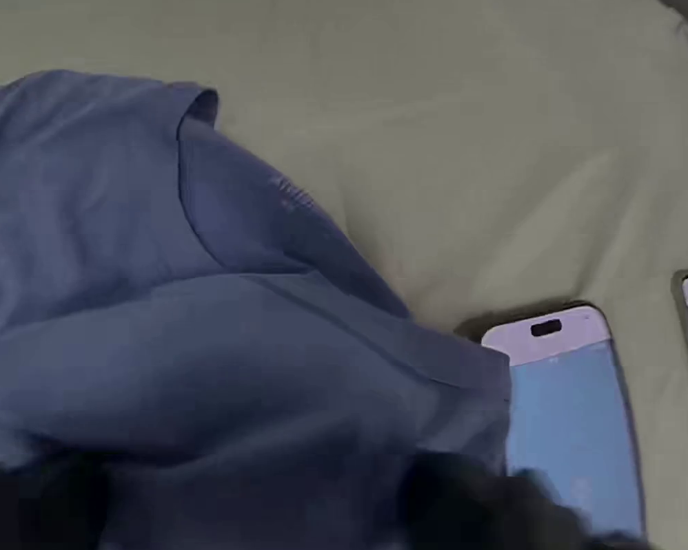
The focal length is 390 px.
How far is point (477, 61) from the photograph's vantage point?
23.6 centimetres

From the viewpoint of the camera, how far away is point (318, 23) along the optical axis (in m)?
0.25

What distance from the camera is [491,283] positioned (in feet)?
0.55

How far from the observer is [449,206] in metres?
0.18

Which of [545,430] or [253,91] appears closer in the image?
[545,430]

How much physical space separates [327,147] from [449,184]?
0.208 ft

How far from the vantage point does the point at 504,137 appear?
8.07 inches

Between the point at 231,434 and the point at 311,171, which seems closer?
the point at 231,434

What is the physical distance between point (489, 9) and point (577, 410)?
309 millimetres

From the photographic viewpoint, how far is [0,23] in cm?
29.8

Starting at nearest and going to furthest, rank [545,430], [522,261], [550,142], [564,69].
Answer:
1. [545,430]
2. [522,261]
3. [550,142]
4. [564,69]

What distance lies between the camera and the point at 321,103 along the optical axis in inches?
8.20

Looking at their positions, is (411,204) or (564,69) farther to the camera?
(564,69)

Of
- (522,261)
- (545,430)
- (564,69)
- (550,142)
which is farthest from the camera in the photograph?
(564,69)

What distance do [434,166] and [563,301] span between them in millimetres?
90

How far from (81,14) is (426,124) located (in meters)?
0.36

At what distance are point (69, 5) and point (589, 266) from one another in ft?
1.75

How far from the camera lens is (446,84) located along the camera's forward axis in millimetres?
222

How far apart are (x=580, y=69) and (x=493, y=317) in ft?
0.74

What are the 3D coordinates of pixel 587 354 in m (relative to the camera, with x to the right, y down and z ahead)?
(0.109, 0.033, 0.153)

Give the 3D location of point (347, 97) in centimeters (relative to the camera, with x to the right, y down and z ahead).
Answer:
(0.5, -10.1, 21.1)

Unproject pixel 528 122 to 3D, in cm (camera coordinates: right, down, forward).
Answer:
(11.4, -8.9, 21.2)

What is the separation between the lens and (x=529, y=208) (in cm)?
18.5
